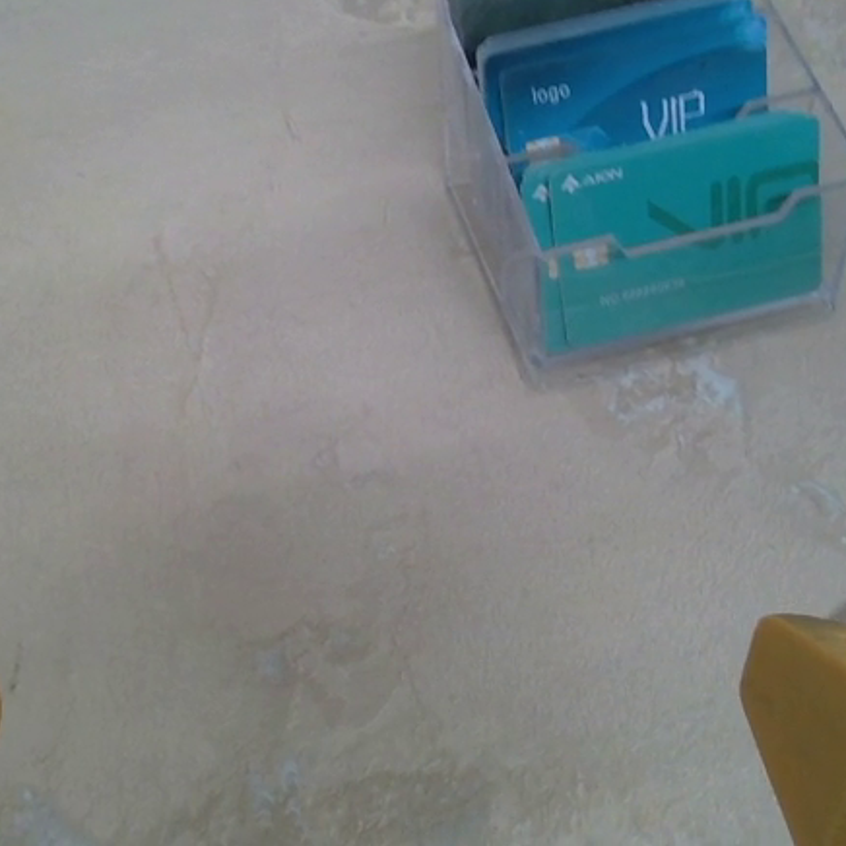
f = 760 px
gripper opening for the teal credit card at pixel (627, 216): 58 mm
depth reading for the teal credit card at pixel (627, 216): 226 mm
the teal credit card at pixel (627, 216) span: 87 mm
